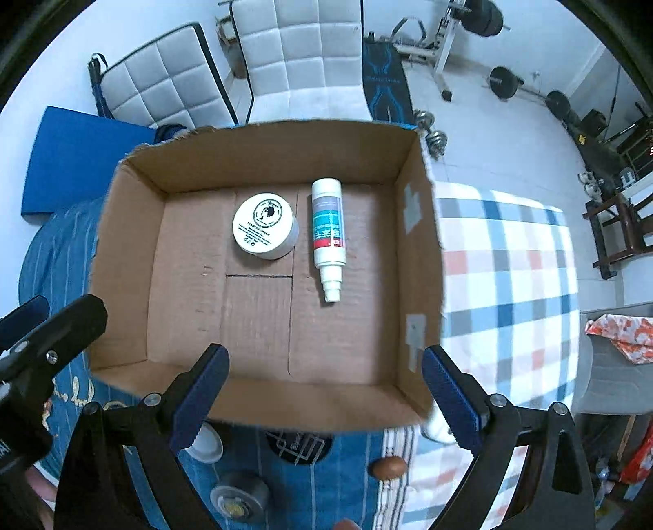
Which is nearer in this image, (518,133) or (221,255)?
(221,255)

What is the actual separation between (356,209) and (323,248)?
0.205 feet

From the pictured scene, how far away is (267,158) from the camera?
0.706ft

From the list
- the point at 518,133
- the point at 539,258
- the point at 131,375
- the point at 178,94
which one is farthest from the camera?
the point at 518,133

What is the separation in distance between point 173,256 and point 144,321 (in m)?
0.090

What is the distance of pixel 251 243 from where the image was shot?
0.734 feet

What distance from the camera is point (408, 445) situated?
218mm

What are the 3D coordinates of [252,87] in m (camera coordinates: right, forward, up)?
(-0.237, 0.584, 0.578)

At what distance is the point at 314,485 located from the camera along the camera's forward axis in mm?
219

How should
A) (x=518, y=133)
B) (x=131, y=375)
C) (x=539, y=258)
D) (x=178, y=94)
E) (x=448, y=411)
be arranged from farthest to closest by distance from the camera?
(x=518, y=133) → (x=178, y=94) → (x=539, y=258) → (x=131, y=375) → (x=448, y=411)

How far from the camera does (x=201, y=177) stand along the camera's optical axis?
24.1 cm

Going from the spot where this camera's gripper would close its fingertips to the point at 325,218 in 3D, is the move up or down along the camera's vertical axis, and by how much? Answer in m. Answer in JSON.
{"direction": "up", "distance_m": 0.090}

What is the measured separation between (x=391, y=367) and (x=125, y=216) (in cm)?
32.9

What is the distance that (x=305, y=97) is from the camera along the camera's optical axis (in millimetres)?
614

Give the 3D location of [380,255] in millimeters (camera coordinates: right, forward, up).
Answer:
(52, 248, 20)

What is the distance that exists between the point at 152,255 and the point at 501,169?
1.418m

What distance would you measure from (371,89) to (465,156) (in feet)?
1.783

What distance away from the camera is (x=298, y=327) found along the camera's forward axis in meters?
0.243

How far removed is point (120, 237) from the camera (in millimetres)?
198

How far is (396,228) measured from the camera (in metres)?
0.249

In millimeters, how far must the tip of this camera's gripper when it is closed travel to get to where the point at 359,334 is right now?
115

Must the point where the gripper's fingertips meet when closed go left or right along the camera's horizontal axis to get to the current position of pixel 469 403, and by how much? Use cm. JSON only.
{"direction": "right", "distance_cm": 4.4}

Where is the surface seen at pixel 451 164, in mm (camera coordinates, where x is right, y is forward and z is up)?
(564, 970, 509)

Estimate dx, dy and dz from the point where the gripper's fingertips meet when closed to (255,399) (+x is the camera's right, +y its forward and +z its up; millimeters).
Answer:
(-65, 61, -71)

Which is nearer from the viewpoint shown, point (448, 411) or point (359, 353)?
point (448, 411)

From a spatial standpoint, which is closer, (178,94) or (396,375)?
(396,375)
